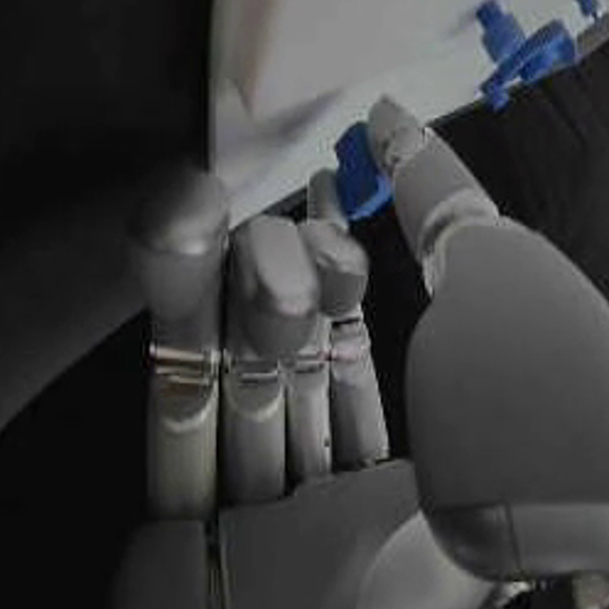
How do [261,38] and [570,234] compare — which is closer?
[261,38]

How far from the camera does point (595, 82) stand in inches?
47.21

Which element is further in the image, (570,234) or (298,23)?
(570,234)

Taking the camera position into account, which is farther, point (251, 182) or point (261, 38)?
point (251, 182)

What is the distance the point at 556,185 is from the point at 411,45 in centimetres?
129.6

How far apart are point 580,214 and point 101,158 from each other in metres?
1.473

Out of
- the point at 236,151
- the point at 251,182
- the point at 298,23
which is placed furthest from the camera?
the point at 251,182

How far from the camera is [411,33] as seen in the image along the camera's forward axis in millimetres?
74

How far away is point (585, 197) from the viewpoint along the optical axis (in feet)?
3.298

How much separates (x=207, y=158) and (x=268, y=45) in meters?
0.066

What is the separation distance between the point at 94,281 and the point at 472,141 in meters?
1.029

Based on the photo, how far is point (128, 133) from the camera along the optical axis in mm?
81

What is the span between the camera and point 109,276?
0.153 m

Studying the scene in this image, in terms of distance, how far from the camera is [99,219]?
0.350 ft

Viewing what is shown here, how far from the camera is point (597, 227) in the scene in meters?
1.002

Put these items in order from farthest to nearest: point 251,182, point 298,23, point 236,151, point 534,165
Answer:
point 534,165
point 251,182
point 236,151
point 298,23

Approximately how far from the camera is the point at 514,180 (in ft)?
2.959

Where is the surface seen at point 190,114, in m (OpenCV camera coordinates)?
(-0.035, -0.043, 0.090)

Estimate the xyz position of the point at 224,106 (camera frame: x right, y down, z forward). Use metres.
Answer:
(-0.024, -0.043, 0.086)

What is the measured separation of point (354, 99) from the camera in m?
0.130

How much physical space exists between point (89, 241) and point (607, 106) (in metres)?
2.252

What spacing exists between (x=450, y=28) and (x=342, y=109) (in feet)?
0.196

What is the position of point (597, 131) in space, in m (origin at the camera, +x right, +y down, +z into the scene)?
(1.441, -0.703, 1.118)
